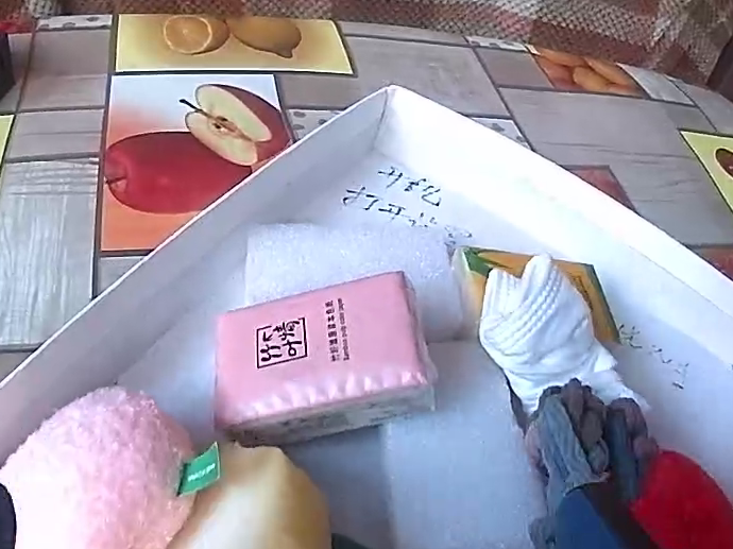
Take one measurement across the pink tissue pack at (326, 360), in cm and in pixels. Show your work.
Real size ≈ 6.9 cm
Edge pixels: (215, 387), (423, 337)
Size in pixels = √((423 − 215)² + (387 − 337)²) = 214 px
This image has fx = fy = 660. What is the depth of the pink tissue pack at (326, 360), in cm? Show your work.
Depth = focal length × real size ÷ size in pixels = 660 × 6.9 ÷ 214 = 21.3 cm
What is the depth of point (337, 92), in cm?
38.7
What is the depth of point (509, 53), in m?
0.45
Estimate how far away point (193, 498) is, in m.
0.17
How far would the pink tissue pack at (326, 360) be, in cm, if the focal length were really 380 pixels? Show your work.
Depth = focal length × real size ÷ size in pixels = 380 × 6.9 ÷ 214 = 12.3 cm
